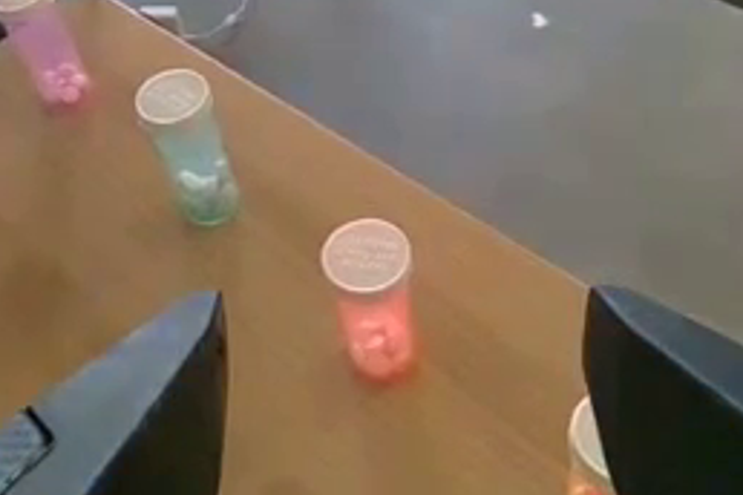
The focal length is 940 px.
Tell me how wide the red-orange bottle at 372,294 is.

About 2.2 cm.

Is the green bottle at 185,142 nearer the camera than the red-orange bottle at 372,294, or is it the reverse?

I'd say the red-orange bottle.

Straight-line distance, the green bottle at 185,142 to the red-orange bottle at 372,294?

It comes to 10.0 cm.

